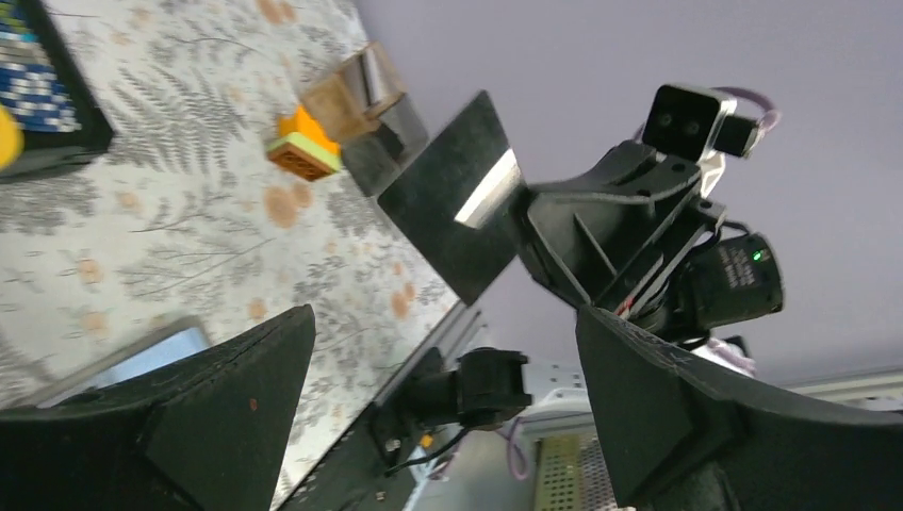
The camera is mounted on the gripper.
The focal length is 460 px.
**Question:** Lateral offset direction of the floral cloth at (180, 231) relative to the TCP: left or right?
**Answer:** left

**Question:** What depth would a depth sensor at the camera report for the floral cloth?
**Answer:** ~36.6cm

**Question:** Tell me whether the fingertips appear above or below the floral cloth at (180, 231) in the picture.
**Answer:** below

